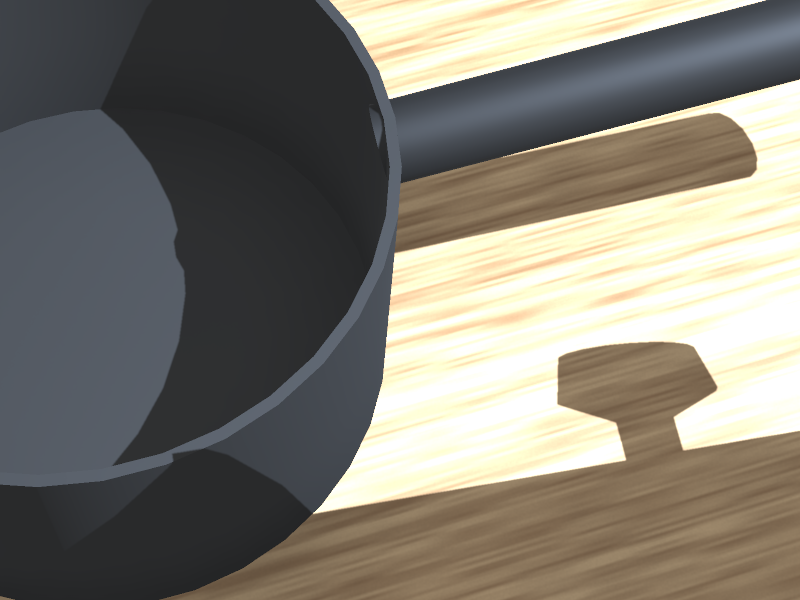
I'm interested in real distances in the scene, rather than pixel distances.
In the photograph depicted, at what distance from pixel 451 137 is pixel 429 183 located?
10.4 centimetres

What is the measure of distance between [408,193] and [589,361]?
0.078 m

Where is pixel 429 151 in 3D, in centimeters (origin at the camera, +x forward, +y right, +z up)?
(46.7, 0.8, 3.8)

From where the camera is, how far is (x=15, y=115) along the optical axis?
566 mm

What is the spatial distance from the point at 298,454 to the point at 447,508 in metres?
0.067

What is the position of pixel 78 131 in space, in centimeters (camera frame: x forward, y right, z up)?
(57.0, -10.0, 5.2)

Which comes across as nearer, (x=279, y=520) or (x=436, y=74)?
(x=279, y=520)

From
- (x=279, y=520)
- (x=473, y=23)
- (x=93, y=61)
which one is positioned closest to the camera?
(x=279, y=520)

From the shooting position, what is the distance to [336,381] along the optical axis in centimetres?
45.4

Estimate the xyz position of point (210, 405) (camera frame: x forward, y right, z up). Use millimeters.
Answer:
(527, -55, -30)

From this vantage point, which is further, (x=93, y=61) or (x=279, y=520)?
(x=93, y=61)

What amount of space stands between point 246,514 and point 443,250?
12.1cm

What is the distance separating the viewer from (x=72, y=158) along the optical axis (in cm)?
56.5

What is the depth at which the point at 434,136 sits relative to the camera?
46.5 centimetres

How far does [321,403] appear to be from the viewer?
45.3 cm

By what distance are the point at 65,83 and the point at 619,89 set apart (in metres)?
0.186

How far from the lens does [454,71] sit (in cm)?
58.9

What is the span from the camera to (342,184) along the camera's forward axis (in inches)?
21.24

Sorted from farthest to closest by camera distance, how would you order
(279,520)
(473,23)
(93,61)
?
(473,23) → (93,61) → (279,520)

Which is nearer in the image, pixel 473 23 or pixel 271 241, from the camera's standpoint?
pixel 271 241

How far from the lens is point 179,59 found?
0.548 metres

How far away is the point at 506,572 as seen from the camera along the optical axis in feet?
1.673

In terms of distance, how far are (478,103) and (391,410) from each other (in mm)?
109
